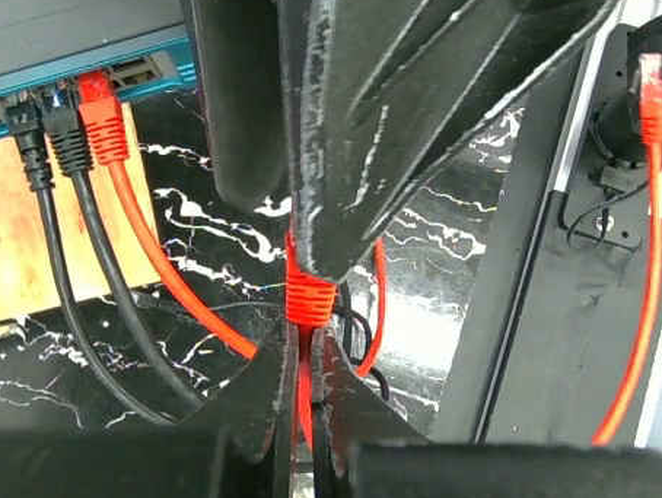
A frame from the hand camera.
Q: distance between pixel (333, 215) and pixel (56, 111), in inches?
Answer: That's roughly 6 inches.
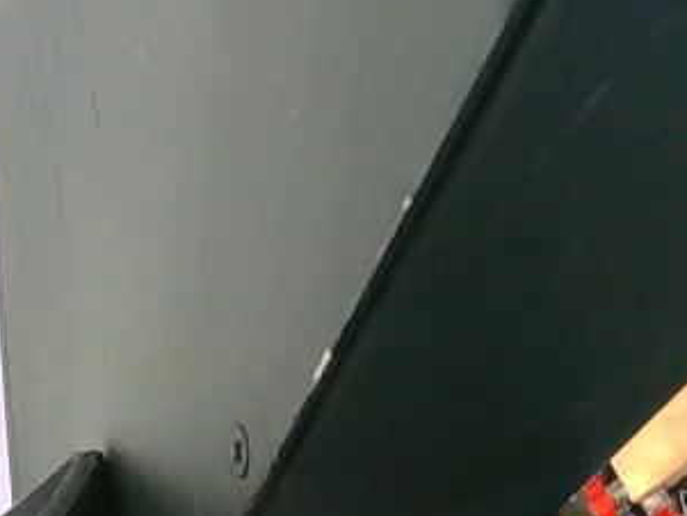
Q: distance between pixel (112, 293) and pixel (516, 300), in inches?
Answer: That's roughly 3 inches.
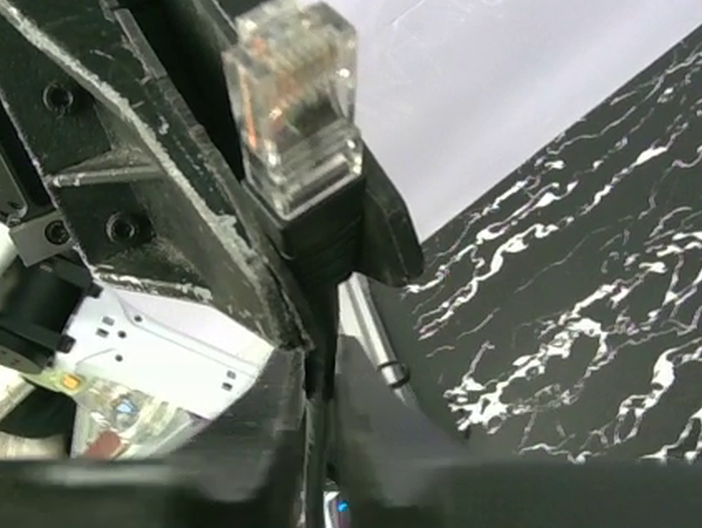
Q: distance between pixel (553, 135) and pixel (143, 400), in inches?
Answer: That's roughly 26 inches.
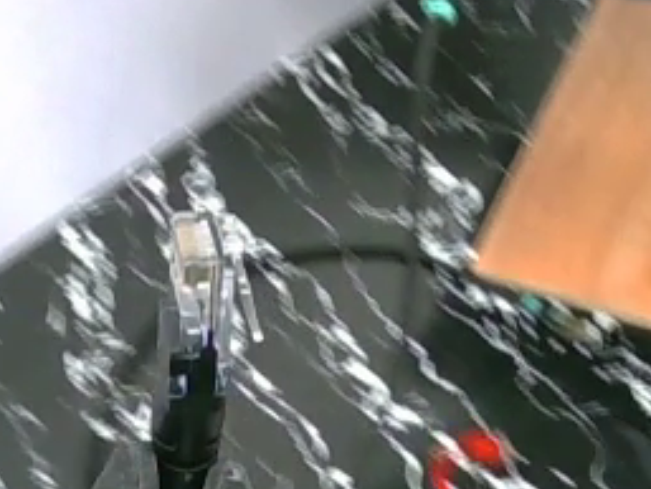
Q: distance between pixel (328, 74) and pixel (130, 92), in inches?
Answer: That's roughly 6 inches.
